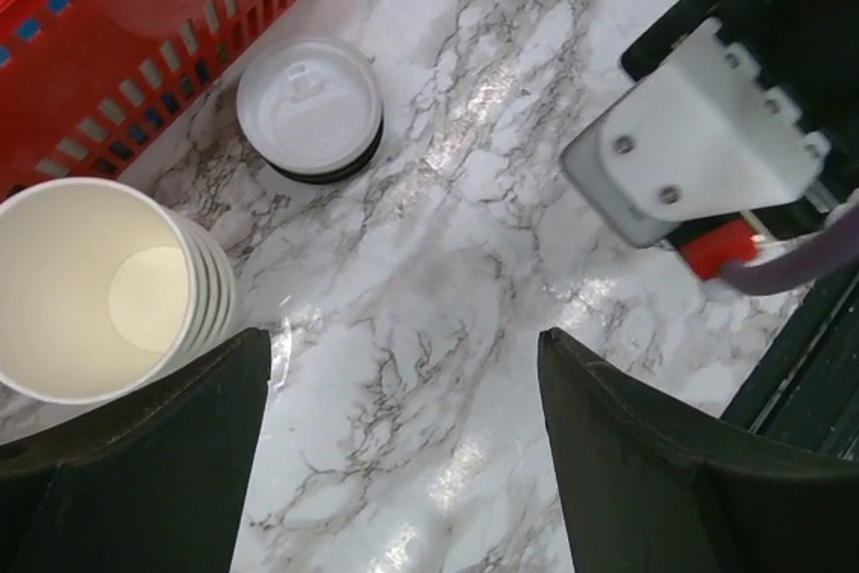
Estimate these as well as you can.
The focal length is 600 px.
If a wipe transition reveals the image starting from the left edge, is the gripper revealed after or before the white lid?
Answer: after
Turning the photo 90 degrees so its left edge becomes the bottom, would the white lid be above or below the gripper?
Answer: below
